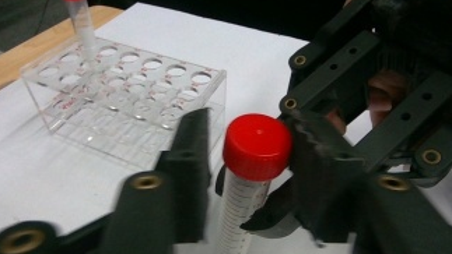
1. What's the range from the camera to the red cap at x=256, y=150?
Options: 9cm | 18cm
9cm
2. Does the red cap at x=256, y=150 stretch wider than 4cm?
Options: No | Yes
No
